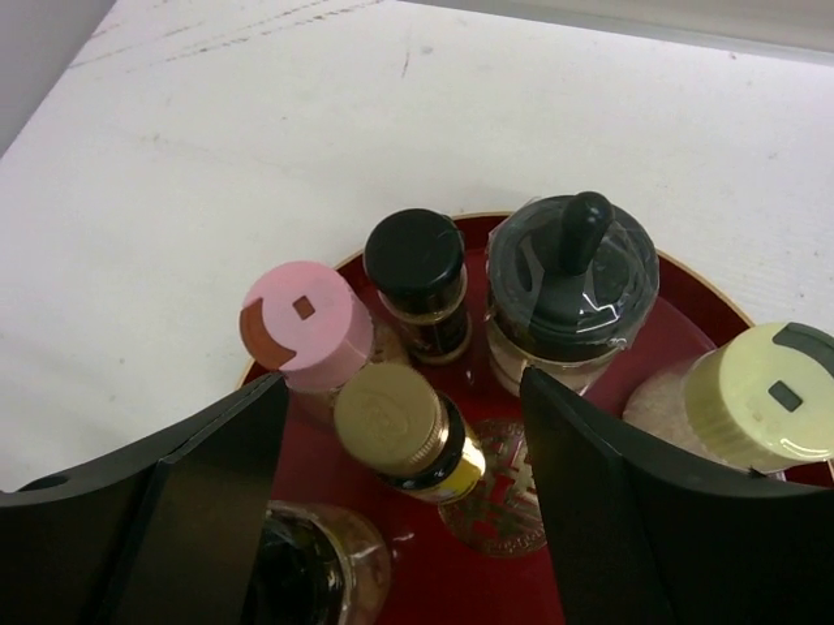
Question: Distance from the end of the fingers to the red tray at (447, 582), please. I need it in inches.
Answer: about 6.2 inches

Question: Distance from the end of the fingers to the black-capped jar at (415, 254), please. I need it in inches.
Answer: about 2.8 inches

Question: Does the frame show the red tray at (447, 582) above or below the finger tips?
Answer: below

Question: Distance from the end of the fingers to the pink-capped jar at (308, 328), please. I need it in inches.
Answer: about 2.4 inches

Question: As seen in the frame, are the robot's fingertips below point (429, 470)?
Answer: no

